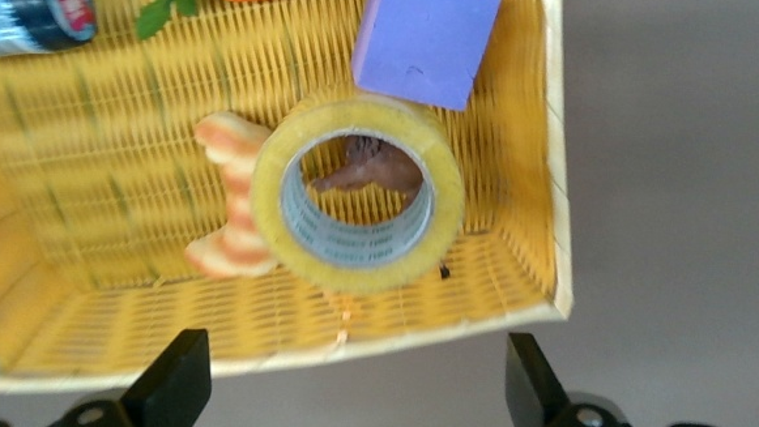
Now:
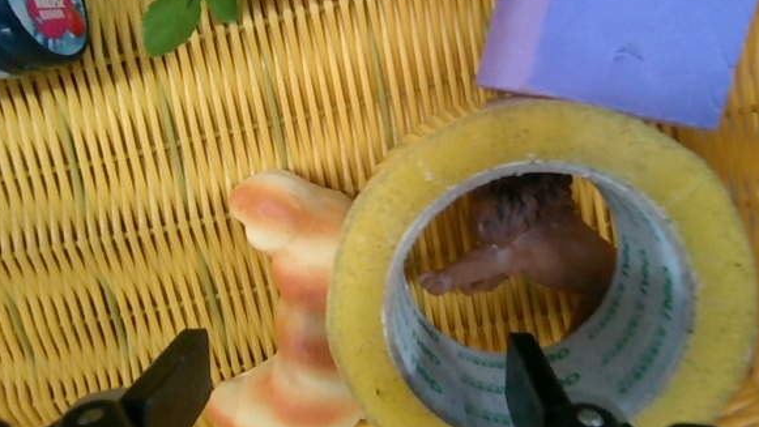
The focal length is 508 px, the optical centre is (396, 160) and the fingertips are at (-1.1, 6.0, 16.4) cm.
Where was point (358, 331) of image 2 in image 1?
[265, 210]
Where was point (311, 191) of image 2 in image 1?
[246, 127]
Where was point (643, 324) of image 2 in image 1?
[422, 210]
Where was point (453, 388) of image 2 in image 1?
[321, 240]
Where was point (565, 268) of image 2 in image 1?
[394, 179]
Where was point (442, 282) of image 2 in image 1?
[324, 184]
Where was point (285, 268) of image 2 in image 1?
[230, 174]
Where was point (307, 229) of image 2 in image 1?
[243, 151]
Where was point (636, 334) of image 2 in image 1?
[419, 215]
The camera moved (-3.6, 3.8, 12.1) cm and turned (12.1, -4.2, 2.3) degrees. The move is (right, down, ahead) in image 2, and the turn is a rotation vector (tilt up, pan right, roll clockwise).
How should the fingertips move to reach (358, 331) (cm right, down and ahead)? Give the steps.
Match in image 1: (265, 210)
Lens distortion: small
With the camera's turn undone = (265, 210) rotated by (-12.1, 4.2, -2.3) degrees = (304, 325)
Parallax in x = 304 − 358 = -54 px
Pixels from centre = 304 − 396 = -92 px
Depth = (focal length × move right − pixels from centre × move ahead) ÷ parallax = (508 × (-3.6) − (-92) × 12.1) ÷ (-54) = (-1828.8 − (-1113.2)) ÷ (-54) = -715.6 ÷ (-54) = 13.3 cm
Right of the camera = (x − centre x) × depth ÷ focal length = (358 − 396) × 13.3 ÷ 508 = -1.0 cm
Down from the camera = (y − centre y) × depth ÷ focal length = (331 − 160) × 13.3 ÷ 508 = 4.5 cm
Offset = (right, down, depth) − fingertips = (-1.0, 4.5, 13.3) − (-1.1, 6.0, 16.4) = (0.1, -1.5, -3.1) cm
Between the fingers? no
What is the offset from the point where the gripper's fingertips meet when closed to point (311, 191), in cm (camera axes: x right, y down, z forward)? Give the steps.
Match in image 1: (246, 127)
Lens distortion: small
With the camera's turn undone = (246, 127) rotated by (-12.1, 4.2, -2.3) degrees = (286, 240)
Parallax in y = 240 − 191 = 49 px
Pixels from centre = 240 − 160 = 80 px
Depth = (focal length × move down − pixels from centre × move ahead) ÷ parallax = (508 × 3.8 − 80 × 12.1) ÷ 49 = (1930.4 − 968) ÷ 49 = 962.4 ÷ 49 = 19.6 cm
Right of the camera = (x − centre x) × depth ÷ focal length = (311 − 396) × 19.6 ÷ 508 = -3.3 cm
Down from the camera = (y − centre y) × depth ÷ focal length = (191 − 160) × 19.6 ÷ 508 = 1.2 cm
Offset = (right, down, depth) − fingertips = (-3.3, 1.2, 19.6) − (-1.1, 6.0, 16.4) = (-2.2, -4.8, 3.2) cm
Between the fingers? no
